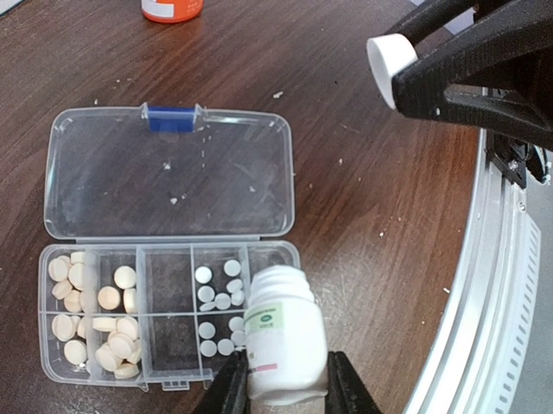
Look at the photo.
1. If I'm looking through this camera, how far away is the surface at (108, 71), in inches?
6.3 in
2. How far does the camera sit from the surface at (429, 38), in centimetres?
31.6 cm
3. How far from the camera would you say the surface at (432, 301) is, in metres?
0.175 m
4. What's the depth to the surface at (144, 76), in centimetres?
16.8 cm
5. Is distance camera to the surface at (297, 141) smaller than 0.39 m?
Yes
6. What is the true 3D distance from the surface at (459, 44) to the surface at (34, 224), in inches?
8.0 in
